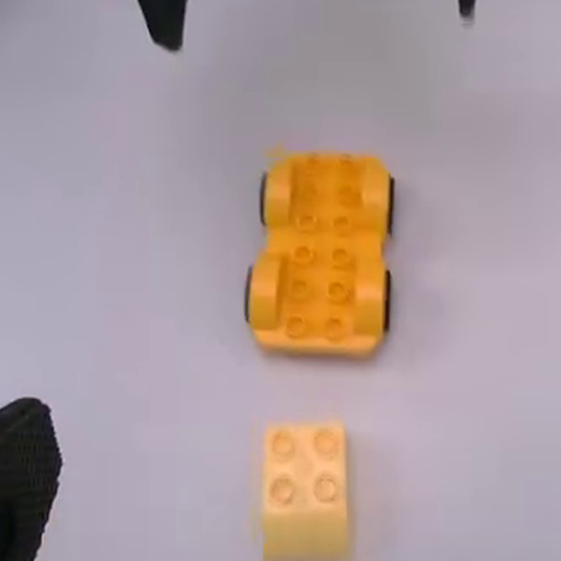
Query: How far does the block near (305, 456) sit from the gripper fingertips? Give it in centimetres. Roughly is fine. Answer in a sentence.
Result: From the end effector fingertips to the block near (305, 456) it is 17 cm.
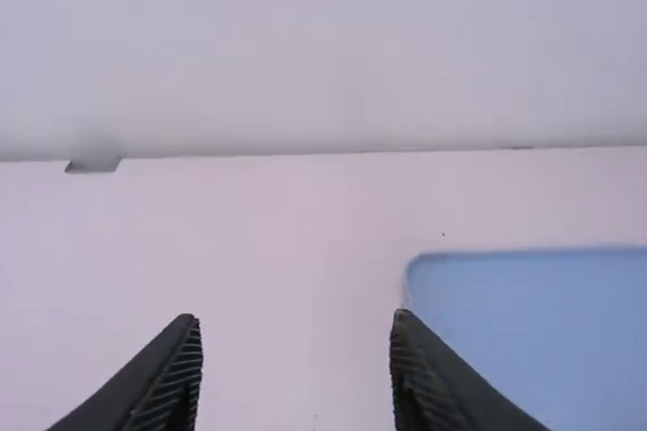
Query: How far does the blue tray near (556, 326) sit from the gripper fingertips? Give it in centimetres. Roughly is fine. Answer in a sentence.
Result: From the end effector fingertips to the blue tray near (556, 326) it is 35 cm.
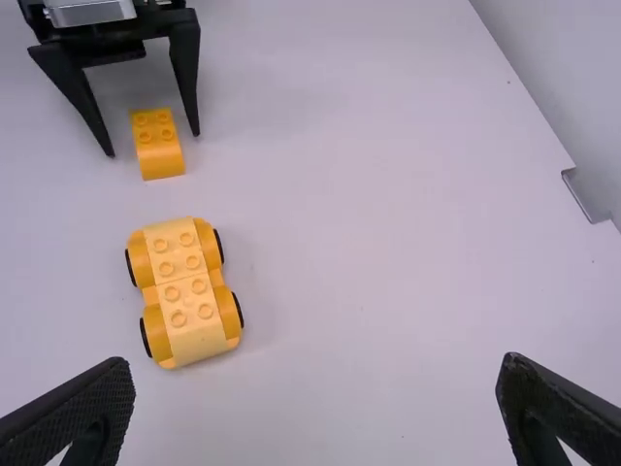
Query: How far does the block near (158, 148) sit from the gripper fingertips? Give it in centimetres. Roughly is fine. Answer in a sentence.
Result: From the end effector fingertips to the block near (158, 148) it is 24 cm.
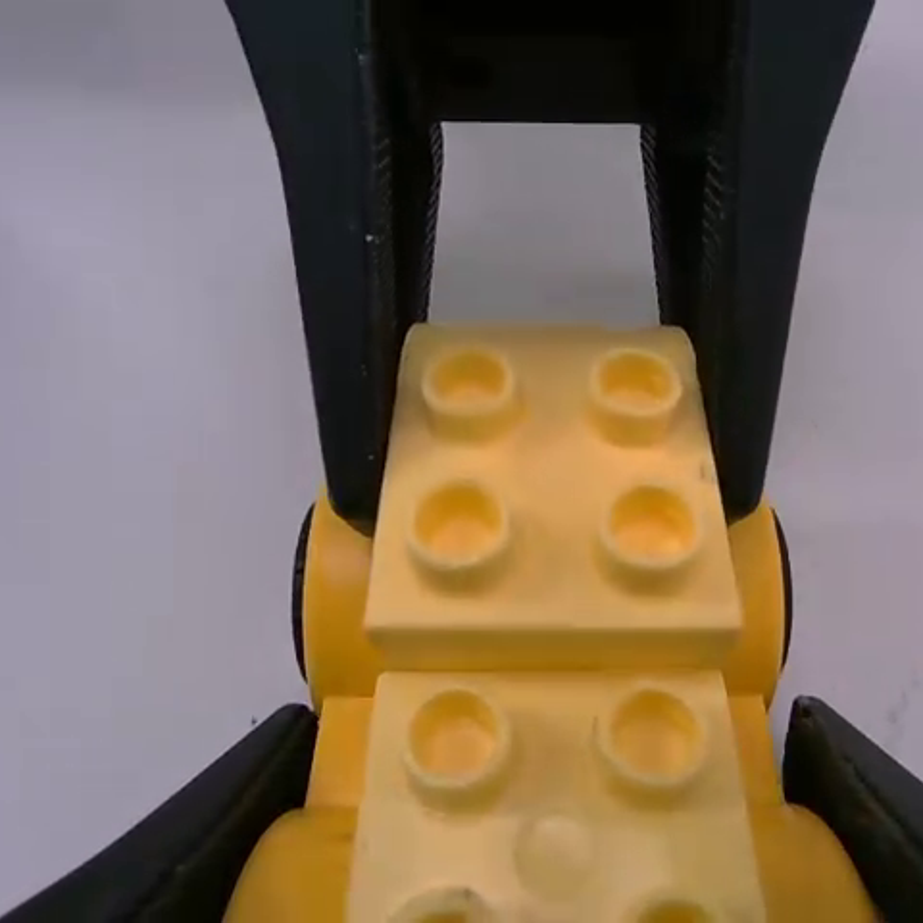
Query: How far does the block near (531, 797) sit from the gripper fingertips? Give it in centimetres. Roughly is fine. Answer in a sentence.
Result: From the end effector fingertips to the block near (531, 797) it is 3 cm.
